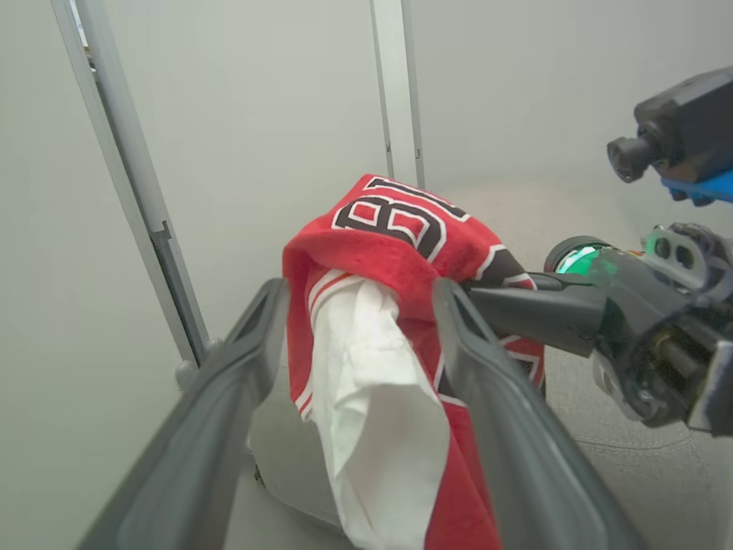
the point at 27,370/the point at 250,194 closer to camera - The point at 27,370.
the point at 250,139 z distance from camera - 83 centimeters.
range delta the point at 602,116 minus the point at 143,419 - 36 centimeters.
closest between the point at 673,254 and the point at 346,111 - The point at 673,254.
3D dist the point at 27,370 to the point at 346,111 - 103 centimeters.
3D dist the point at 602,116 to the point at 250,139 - 96 centimeters.
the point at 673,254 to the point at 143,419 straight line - 77 centimeters.
